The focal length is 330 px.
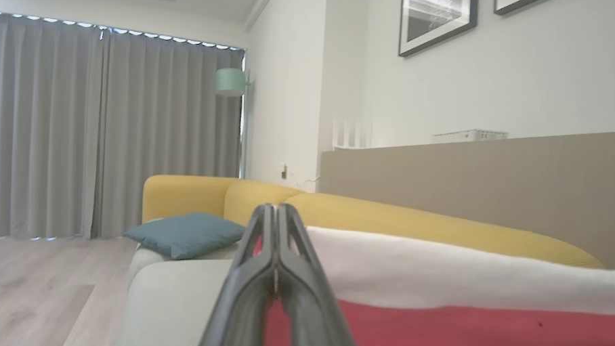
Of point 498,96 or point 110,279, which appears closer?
point 498,96

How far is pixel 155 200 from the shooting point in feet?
8.18

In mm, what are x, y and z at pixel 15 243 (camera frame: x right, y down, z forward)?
(-2550, 615, 2571)

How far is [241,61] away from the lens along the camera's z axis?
3.73 metres

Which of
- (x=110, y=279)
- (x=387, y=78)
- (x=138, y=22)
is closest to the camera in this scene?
(x=387, y=78)

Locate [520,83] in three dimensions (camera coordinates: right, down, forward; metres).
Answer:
(0.695, -0.293, 1.155)

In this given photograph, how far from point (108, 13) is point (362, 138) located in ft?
9.42

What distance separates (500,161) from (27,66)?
3.75 m

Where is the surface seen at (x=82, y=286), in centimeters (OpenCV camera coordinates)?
(-135.5, 68.3, 182.0)

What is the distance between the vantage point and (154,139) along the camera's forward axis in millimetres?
3304

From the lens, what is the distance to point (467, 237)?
689 mm

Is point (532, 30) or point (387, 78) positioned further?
point (387, 78)

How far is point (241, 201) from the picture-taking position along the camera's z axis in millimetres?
2116

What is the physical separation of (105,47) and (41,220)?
179.8 centimetres

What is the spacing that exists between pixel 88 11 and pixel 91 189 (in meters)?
1.73

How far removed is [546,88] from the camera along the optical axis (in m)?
1.08

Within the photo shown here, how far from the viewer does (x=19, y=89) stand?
2.76 metres

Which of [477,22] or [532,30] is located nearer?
[532,30]

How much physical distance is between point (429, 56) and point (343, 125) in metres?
0.57

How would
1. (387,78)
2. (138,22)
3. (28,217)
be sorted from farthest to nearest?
(138,22), (28,217), (387,78)

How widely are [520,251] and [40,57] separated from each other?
3.85 meters

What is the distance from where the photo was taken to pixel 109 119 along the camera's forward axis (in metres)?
3.11

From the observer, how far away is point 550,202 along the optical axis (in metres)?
0.79
